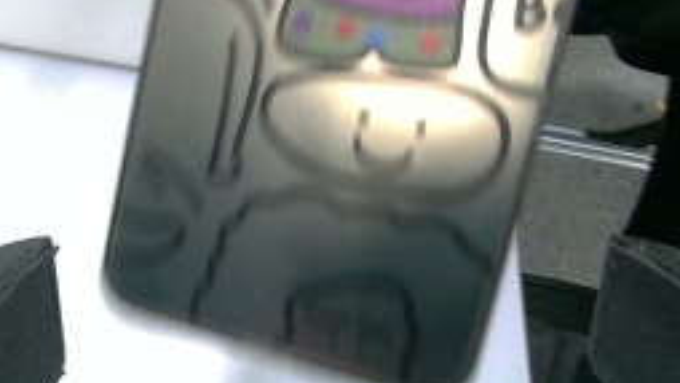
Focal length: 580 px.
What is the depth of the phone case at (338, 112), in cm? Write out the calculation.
Real size ≈ 7.9 cm
Edges: (143, 69), (527, 154)
Size in the image = √((527 - 143)² + (154 - 69)²) = 393 px
Depth = focal length · real size / size in the image = 580 · 7.9 / 393 = 11.7 cm
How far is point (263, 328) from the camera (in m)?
0.12
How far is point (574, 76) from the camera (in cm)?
131.3
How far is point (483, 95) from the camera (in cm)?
11.2
